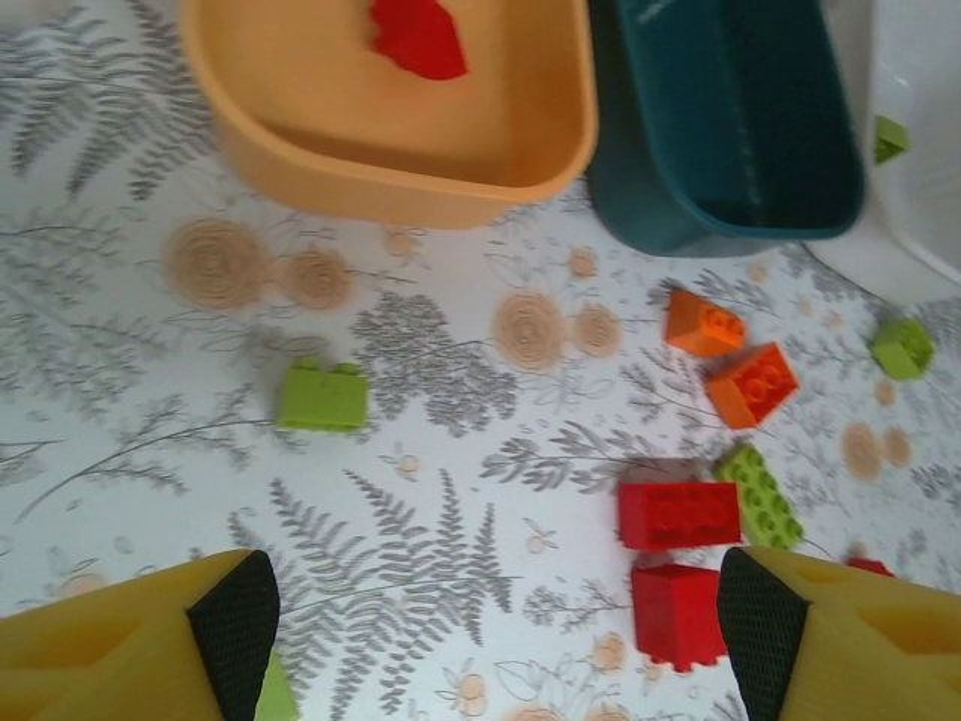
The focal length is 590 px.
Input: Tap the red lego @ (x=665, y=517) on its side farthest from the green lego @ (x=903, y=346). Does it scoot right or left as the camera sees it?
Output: right
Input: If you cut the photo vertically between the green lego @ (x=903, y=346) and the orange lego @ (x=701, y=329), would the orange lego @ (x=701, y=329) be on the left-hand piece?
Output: yes
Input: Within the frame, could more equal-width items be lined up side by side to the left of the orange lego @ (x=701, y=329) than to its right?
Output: yes
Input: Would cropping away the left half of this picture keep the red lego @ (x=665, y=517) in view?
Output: yes
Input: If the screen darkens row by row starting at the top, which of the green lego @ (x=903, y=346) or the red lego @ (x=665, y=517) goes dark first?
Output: the green lego
